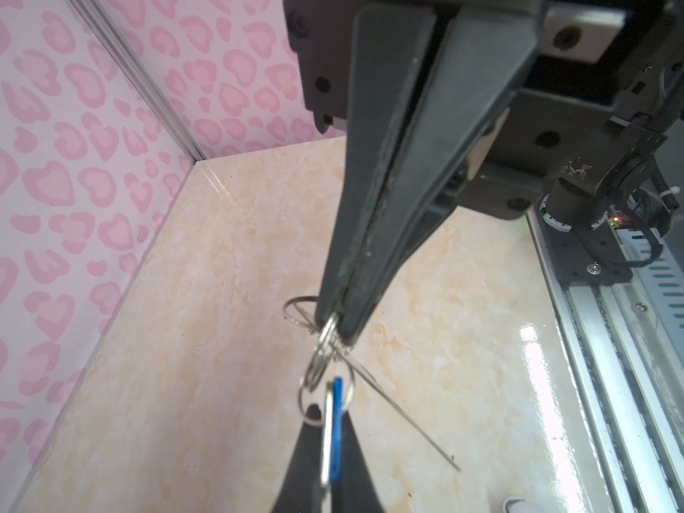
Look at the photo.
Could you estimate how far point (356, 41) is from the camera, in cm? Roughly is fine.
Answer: I'd estimate 8 centimeters.
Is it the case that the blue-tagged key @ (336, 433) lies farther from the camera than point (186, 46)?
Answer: No.
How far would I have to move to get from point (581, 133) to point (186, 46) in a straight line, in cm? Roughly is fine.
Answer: That's roughly 73 centimeters.
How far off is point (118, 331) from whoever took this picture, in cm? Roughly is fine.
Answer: I'd estimate 50 centimeters.
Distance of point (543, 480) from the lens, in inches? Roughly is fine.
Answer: Close to 11 inches.
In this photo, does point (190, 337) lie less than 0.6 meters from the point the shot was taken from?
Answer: Yes.
